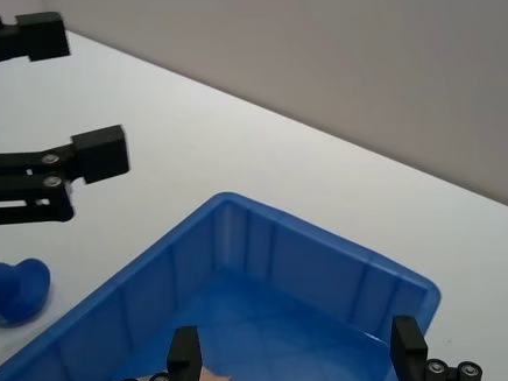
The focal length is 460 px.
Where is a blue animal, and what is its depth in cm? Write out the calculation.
Pixel: (11, 290)
Endpoints: (9, 264), (16, 327)
Size in pixels = √((16 - 9)² + (327 - 264)²) = 63 px
True size ≈ 4.6 cm
Distance from the camera = focal length · true size / size in pixels = 460 · 4.6 / 63 = 33.6 cm
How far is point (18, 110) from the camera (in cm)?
56.5
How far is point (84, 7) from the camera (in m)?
0.754
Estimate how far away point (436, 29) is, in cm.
48.3
